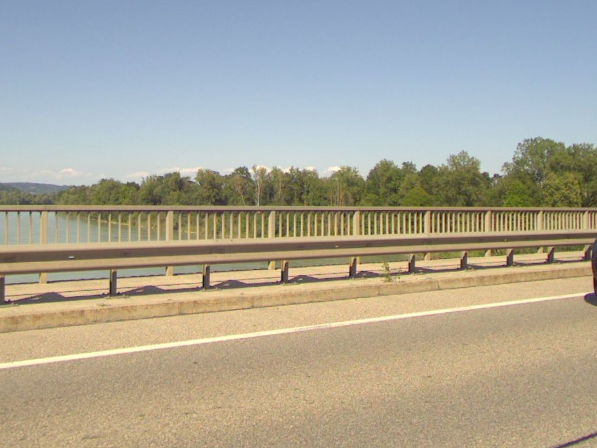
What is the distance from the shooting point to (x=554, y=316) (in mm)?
8093

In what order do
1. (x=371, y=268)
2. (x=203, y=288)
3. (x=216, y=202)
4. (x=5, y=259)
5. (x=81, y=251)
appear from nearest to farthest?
(x=5, y=259) → (x=81, y=251) → (x=203, y=288) → (x=216, y=202) → (x=371, y=268)

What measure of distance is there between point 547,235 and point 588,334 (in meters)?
5.86

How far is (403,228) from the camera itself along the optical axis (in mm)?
10108

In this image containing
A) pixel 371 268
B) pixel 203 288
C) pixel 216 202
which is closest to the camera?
pixel 203 288

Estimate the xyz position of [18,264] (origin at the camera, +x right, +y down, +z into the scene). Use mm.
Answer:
(-2923, 421, 6178)

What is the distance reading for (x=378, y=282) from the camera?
9429 millimetres

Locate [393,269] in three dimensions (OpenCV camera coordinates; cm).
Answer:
(139, 65, 997)

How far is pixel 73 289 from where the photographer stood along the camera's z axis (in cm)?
710

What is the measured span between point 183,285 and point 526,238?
711 cm

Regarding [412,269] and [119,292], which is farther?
[412,269]

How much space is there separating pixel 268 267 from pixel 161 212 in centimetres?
194

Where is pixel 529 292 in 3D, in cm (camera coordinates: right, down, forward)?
(323, 92, 977)

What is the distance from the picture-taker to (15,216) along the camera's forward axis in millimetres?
7541

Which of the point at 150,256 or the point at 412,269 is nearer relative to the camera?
the point at 150,256

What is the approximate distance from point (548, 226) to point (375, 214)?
3332 mm

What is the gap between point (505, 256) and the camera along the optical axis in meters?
12.5

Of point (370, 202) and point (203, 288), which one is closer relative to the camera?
point (203, 288)

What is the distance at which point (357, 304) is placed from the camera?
8069 millimetres

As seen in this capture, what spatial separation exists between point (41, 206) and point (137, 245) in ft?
5.33

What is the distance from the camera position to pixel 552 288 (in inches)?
404

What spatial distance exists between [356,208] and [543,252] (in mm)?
4257

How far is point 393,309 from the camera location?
7896 millimetres
